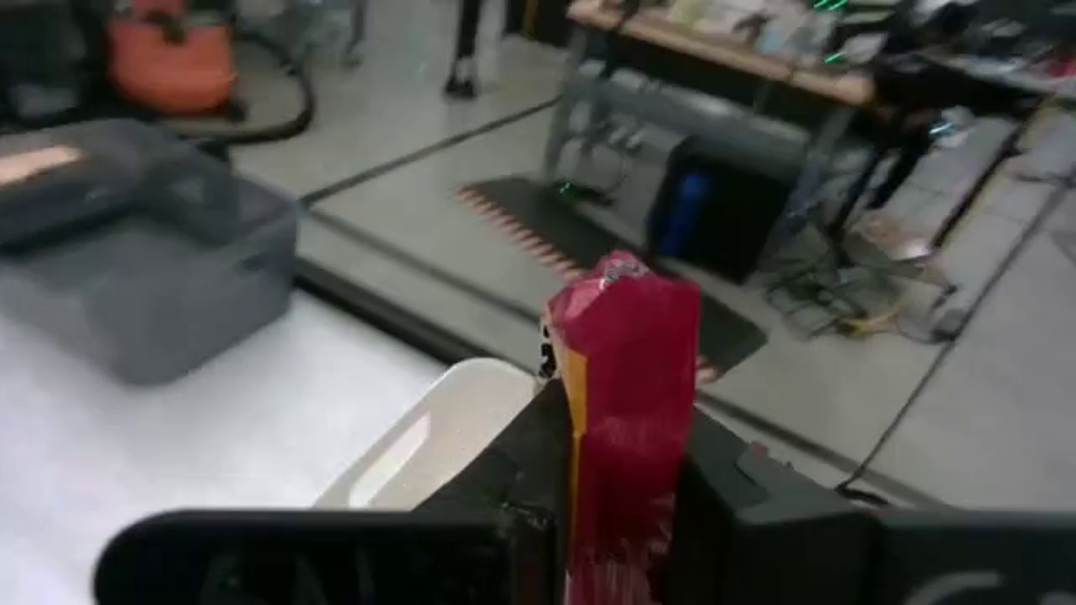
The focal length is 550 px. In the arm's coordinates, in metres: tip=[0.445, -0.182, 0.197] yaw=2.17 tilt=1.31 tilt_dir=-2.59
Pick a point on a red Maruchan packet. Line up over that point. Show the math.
Red Maruchan packet: pixel (622, 404)
Going straight down, the gripper lands: below the picture
Error right in the picture ≈ -0.004 m
Error up in the picture ≈ -0.025 m (measured parallel to the ground, though from here the point appears above the landing spot)
Picture right, in the arm's axes = (cos(yaw), sin(yaw)) = (cos(2.17), sin(2.17)) = (-0.564, 0.826)
Picture up, in the arm's axes = (-sin(yaw), cos(yaw)) = (-0.826, -0.564)
Move = error right × picture right + error up × picture up = -0.004 × (-0.564, 0.826) + (-0.025) × (-0.826, -0.564) = (0.023, 0.011) m
New position = tip + move = (0.445, -0.182) + (0.023, 0.011) = (0.468, -0.171) m
Distance to move = √(0.023² + 0.011²) = 0.025 m
Lined up before moving (within 0.02 m)? 0.025 ≥ 0.02, so no
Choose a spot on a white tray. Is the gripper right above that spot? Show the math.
White tray: pixel (422, 444)
Going straight down, the gripper lands: below the picture
Error right in the picture ≈ -0.046 m
Error up in the picture ≈ 0.103 m
Picture right, in the arm's axes = (cos(yaw), sin(yaw)) = (cos(2.17), sin(2.17)) = (-0.564, 0.826)
Picture up, in the arm's axes = (-sin(yaw), cos(yaw)) = (-0.826, -0.564)
Move = error right × picture right + error up × picture up = -0.046 × (-0.564, 0.826) + 0.103 × (-0.826, -0.564) = (-0.059, -0.096) m
New position = tip + move = (0.445, -0.182) + (-0.059, -0.096) = (0.386, -0.278) m
Distance to move = √((-0.059)² + (-0.096)²) = 0.113 m
Lined up (within 0.02 m)? 0.113 ≥ 0.02, so no
